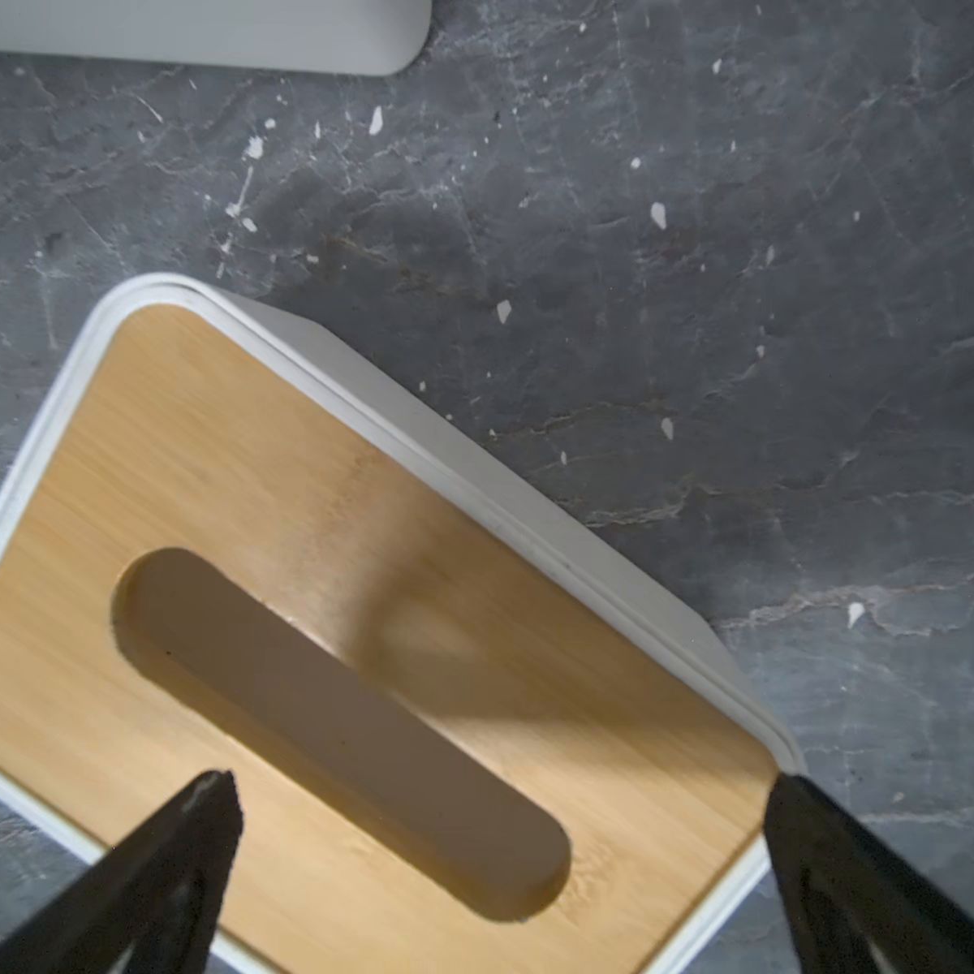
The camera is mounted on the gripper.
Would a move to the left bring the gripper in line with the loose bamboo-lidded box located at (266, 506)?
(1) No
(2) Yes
2
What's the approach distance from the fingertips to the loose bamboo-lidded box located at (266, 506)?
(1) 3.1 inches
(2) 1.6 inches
2
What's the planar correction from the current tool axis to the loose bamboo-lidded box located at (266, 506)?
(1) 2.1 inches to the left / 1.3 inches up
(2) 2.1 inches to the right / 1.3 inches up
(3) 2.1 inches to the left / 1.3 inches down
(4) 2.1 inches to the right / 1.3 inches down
1
